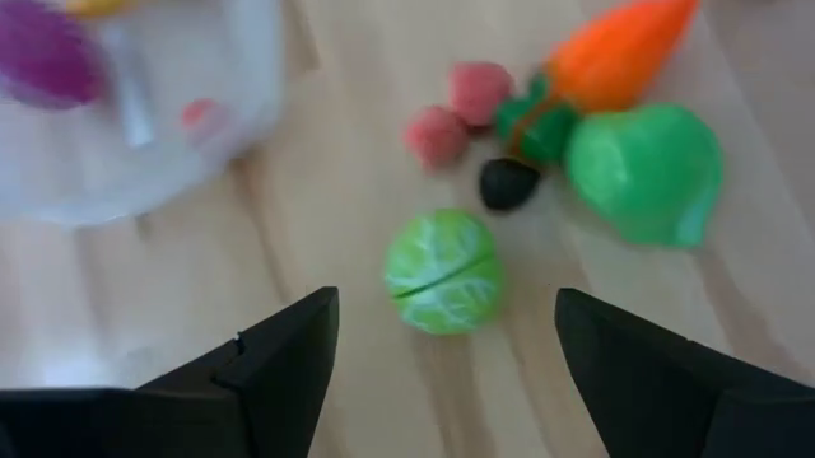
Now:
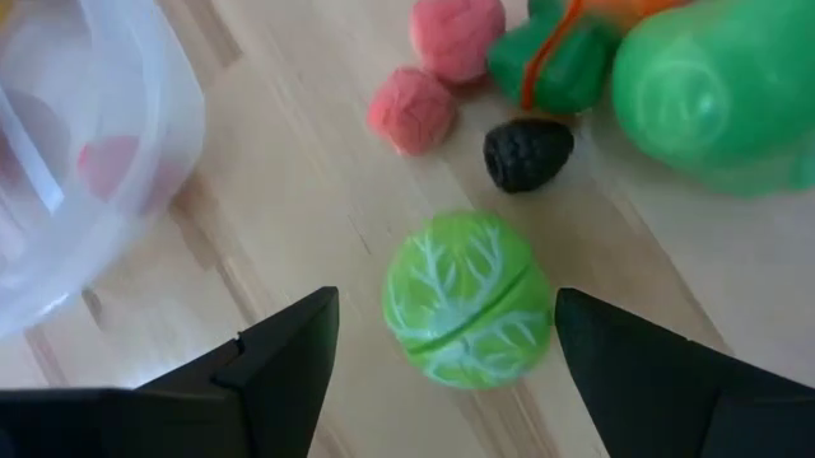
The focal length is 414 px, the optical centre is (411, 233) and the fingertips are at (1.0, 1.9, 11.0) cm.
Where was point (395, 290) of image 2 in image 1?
[400, 250]
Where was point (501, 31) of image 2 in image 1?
[507, 97]
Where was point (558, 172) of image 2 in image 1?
[524, 201]
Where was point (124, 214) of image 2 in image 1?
[205, 160]
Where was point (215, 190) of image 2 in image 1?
[271, 161]
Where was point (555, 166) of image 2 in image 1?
[522, 195]
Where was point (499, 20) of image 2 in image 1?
[508, 91]
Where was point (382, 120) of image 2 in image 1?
[412, 138]
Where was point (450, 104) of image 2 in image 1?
[463, 138]
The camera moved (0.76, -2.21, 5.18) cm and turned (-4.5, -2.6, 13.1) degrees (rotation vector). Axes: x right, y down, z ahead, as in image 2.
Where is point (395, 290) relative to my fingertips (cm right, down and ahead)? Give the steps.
Match in image 1: (400, 250)
Lens distortion: small
Without the rotation = (400, 250) rotated by (4.5, 2.6, -13.1) degrees = (419, 218)
Parallax in y = 218 - 290 = -72 px
Pixels from centre = 218 - 233 = -15 px
Depth = (focal length * move down - pixels from centre * move ahead) / parallax = (414 * (-2.21) - (-15) * 5.18) / (-72) = (-914.94 - (-77.7)) / (-72) = -837.24 / (-72) = 11.6 cm
Right of the camera = (x - centre x) * depth / focal length = (395 - 411) * 11.6 / 414 = -0.4 cm
Down from the camera = (y - centre y) * depth / focal length = (290 - 233) * 11.6 / 414 = 1.6 cm
Offset = (right, down, depth) - fingertips = (-0.4, 1.6, 11.6) - (1.0, 1.9, 11.0) = (-1.4, -0.3, 0.6) cm
Between the fingers? maybe
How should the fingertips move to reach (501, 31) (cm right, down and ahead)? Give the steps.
Match in image 1: (507, 97)
Lens distortion: small
Without the rotation = (507, 97) rotated by (4.5, 2.6, -13.1) degrees = (492, 37)
Parallax in x = 492 - 501 = -9 px, too small to triangulate
Depth by eye ≈ 12.3 cm
Right of the camera = (x - centre x) * depth / focal length = (501 - 411) * 12.3 / 414 = 2.7 cm
Down from the camera = (y - centre y) * depth / focal length = (31 - 233) * 12.3 / 414 = -6.0 cm
Offset = (right, down, depth) - fingertips = (2.7, -6.0, 12.3) - (1.0, 1.9, 11.0) = (1.7, -7.9, 1.3) cm
Between the fingers? no
